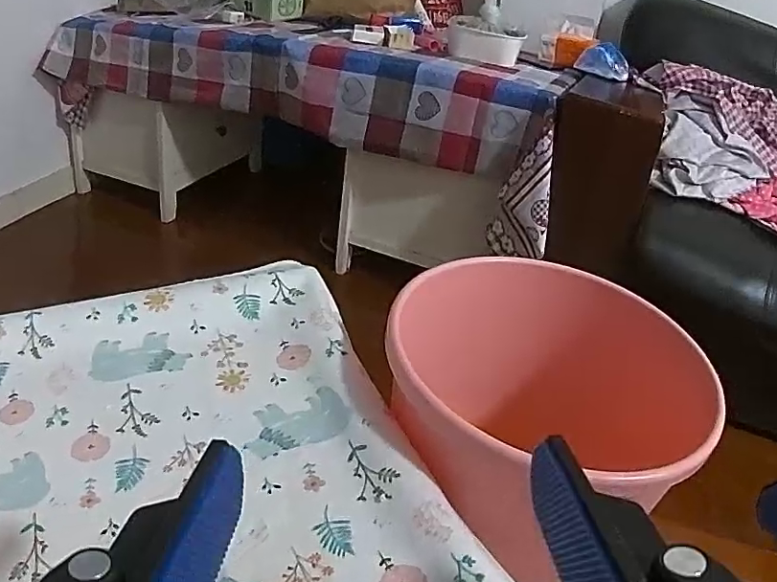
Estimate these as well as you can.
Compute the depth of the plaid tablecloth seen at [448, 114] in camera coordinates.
105.9 cm

